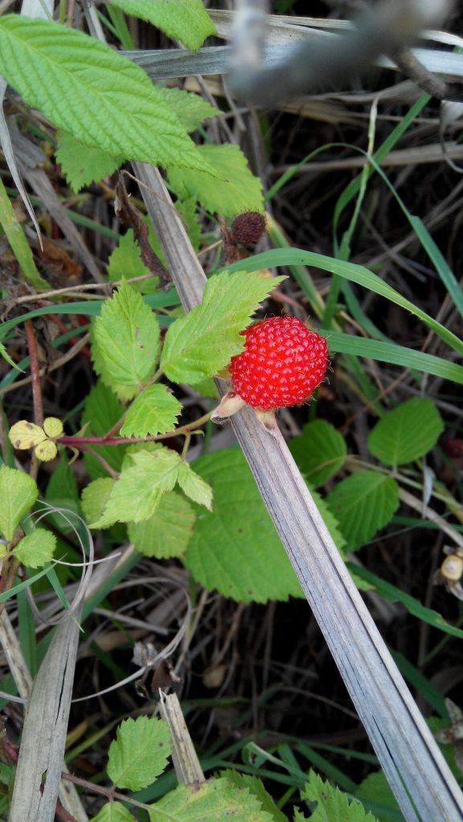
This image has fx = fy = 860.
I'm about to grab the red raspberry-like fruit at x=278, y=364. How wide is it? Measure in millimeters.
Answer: 18 millimeters
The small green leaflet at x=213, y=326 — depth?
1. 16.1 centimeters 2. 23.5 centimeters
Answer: 1
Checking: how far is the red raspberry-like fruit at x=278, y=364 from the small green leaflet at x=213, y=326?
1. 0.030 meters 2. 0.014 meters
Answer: 2
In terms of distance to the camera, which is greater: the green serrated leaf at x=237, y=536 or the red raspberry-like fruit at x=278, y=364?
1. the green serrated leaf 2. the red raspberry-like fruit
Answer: 1
